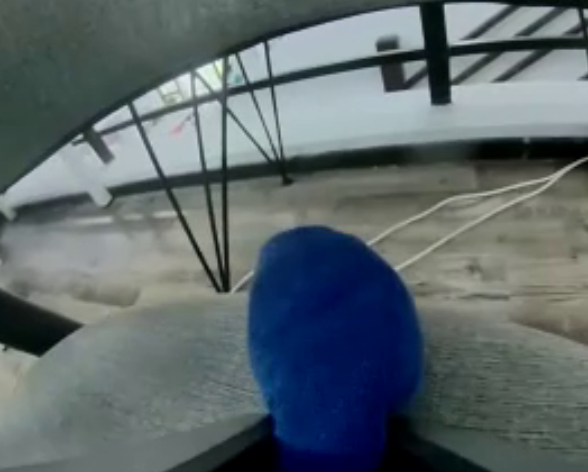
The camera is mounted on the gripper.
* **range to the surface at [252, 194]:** 1042 mm
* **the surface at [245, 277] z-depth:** 803 mm
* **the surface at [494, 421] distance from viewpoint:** 90 mm
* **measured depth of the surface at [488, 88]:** 835 mm
